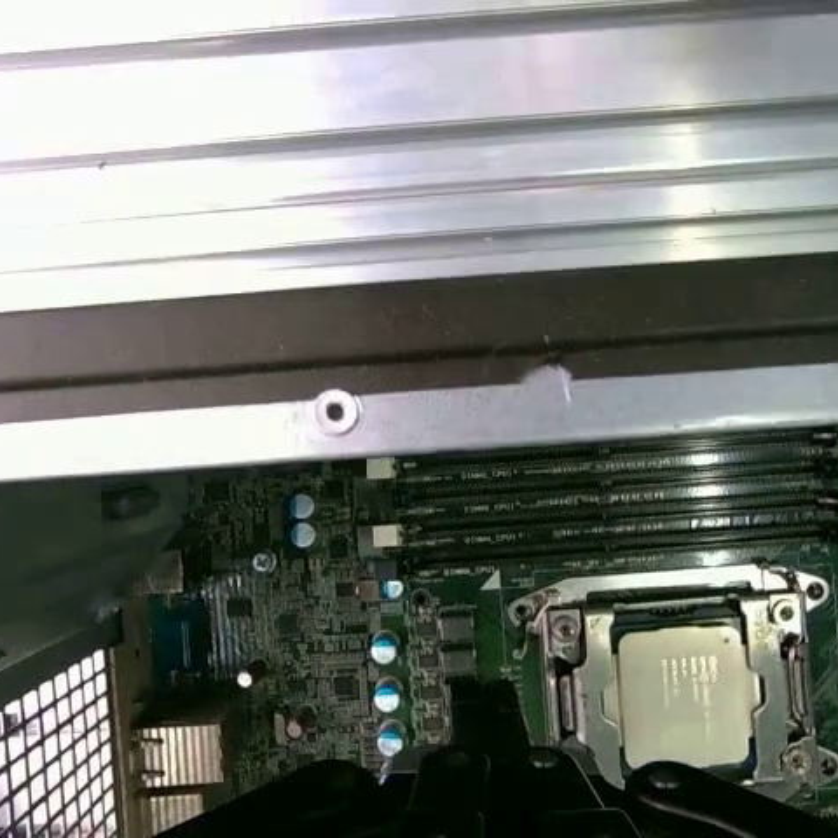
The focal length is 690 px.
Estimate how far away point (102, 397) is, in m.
0.074
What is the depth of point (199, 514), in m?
0.222
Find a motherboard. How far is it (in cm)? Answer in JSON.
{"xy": [760, 606], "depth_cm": 21.4}
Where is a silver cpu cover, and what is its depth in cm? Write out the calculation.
Location: (674, 664)
Endpoints: (547, 697), (807, 679)
Span in pixels = √((807 - 547)² + (697 - 679)²) = 261 px
Physical span ≈ 8.2 cm
Depth = focal length × physical span / span in pixels = 690 × 8.2 / 261 = 21.7 cm
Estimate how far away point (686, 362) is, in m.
0.074
